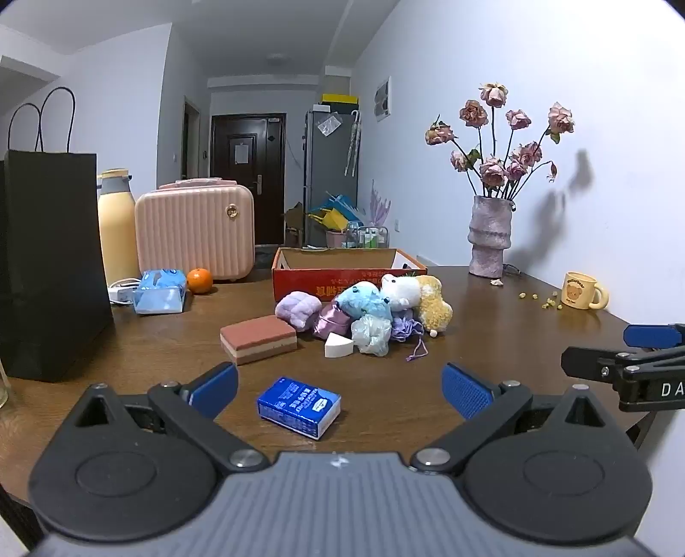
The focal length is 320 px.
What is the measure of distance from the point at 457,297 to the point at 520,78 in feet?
2.844

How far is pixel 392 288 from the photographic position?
50.5 centimetres

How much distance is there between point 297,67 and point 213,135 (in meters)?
1.684

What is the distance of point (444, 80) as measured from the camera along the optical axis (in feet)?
4.484

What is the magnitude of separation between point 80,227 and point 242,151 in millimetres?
4724

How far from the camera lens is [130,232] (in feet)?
2.239

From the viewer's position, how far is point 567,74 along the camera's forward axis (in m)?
0.624

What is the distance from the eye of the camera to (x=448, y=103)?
1.375 m

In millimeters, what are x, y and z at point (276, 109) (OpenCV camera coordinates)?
(-1007, -2750, 4388)

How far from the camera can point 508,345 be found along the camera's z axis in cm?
48.8

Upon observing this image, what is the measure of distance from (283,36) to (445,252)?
9.805 ft

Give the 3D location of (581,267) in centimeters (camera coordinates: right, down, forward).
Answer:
(69.1, -5.5, 72.9)

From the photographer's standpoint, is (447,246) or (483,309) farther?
(447,246)

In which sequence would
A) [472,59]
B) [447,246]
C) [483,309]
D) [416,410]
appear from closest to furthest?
[416,410], [483,309], [472,59], [447,246]

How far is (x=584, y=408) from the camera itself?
71mm

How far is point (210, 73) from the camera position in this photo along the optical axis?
355.2cm

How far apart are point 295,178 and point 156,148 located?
271.1 cm

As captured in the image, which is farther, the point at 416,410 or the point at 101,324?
the point at 101,324

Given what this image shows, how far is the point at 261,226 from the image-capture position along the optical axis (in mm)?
4992

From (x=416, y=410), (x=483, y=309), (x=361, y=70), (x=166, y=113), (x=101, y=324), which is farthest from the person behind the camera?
(x=361, y=70)

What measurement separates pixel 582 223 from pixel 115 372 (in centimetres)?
110.9

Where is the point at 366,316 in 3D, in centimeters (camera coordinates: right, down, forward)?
(3.7, 4.5, 46.9)
